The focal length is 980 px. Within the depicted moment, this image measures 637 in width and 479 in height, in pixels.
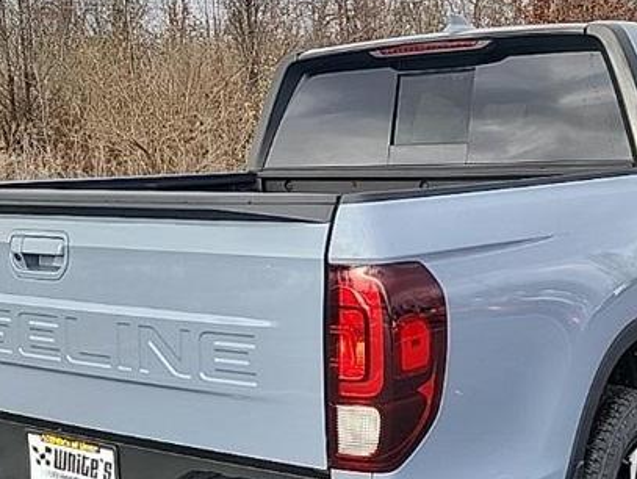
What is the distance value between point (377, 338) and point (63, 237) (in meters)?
0.92

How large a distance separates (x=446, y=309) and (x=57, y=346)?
104 centimetres

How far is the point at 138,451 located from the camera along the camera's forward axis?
7.96 feet

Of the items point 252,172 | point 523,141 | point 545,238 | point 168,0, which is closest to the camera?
point 545,238

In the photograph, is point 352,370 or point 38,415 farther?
point 38,415

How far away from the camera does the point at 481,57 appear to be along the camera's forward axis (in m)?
3.75

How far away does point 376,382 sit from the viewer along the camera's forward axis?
2.00 metres

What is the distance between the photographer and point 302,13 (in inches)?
822

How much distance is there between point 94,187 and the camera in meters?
3.83

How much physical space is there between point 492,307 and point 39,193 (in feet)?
3.99

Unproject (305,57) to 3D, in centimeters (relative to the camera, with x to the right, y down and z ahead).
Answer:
(-5, -78, 428)

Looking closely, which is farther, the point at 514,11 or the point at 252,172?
the point at 514,11

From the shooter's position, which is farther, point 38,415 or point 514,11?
point 514,11

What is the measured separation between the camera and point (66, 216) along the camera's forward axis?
2513 mm

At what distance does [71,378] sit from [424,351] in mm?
979

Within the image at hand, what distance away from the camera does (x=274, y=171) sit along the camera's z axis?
427 centimetres

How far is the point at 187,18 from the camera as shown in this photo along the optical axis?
16961mm

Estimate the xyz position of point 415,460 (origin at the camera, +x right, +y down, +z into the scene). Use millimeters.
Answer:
(208, 474, 2058)

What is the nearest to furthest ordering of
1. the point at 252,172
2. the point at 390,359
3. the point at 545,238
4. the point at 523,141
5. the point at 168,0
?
the point at 390,359
the point at 545,238
the point at 523,141
the point at 252,172
the point at 168,0

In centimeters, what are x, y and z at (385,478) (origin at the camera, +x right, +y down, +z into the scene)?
(14, 50, 203)

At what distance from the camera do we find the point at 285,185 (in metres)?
4.29

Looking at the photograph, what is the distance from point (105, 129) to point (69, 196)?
38.5ft

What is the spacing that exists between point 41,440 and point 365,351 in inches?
43.1
